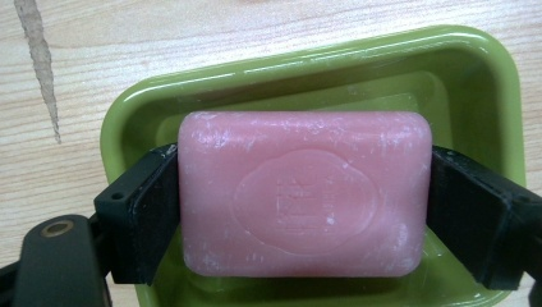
Tell which is farther away: the spot at pixel (256, 149) or the spot at pixel (173, 264).
The spot at pixel (173, 264).
What is the depth value of the spot at pixel (124, 228)?
Approx. 0.064m.
For the spot at pixel (242, 58) and the spot at pixel (258, 251), which is farther from the camera?
The spot at pixel (242, 58).
Measure the straight-line distance from the spot at pixel (242, 58) to the spot at pixel (258, 251).
Approx. 0.079m.
Distance from camera to the spot at pixel (266, 152): does it exceed 0.04m? Write 1 for yes and 0 for no.
1
